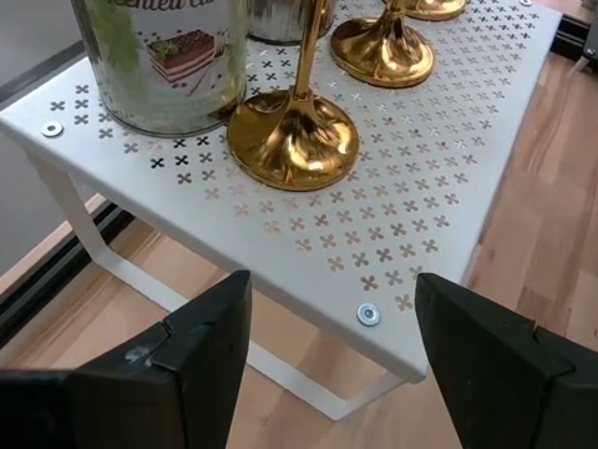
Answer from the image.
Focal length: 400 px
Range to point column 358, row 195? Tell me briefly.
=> 19.5 centimetres or so.
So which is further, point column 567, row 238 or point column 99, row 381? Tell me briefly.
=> Point column 567, row 238, it's more distant.
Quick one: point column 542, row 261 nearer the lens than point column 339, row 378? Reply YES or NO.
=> NO
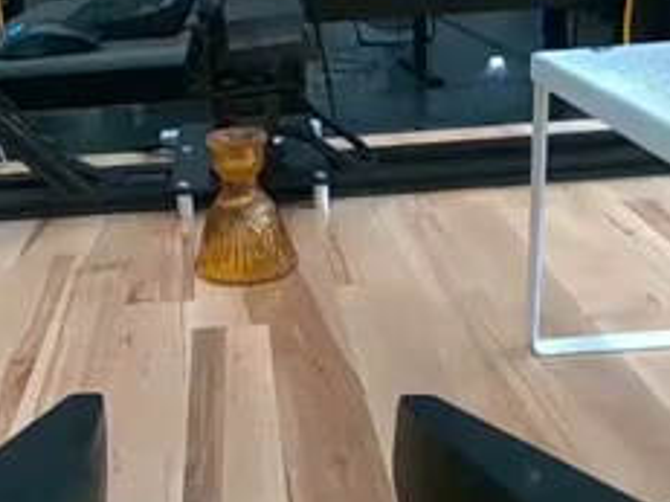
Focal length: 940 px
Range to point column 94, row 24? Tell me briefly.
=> 119.3 centimetres or so.
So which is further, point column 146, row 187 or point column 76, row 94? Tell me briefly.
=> Point column 76, row 94, it's more distant.
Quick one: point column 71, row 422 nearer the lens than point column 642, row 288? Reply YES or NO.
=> YES
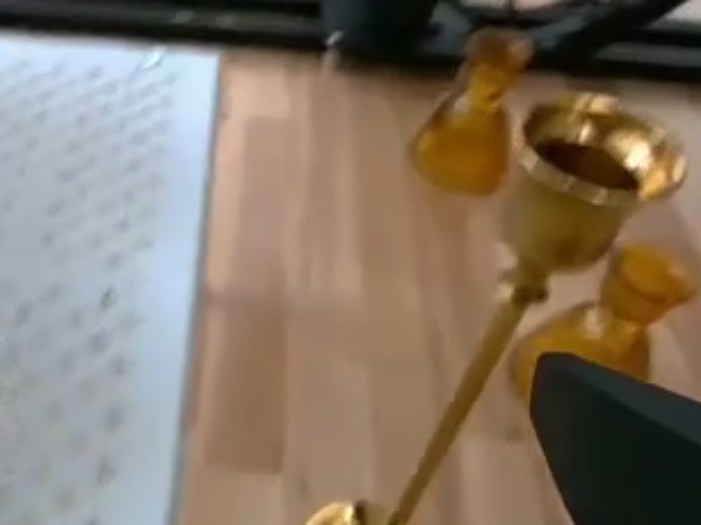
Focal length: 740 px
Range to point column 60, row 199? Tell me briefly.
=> 24.5 centimetres or so.
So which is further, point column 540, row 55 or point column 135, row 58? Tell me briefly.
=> Point column 540, row 55, it's more distant.
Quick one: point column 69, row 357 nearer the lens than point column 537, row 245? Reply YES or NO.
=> NO
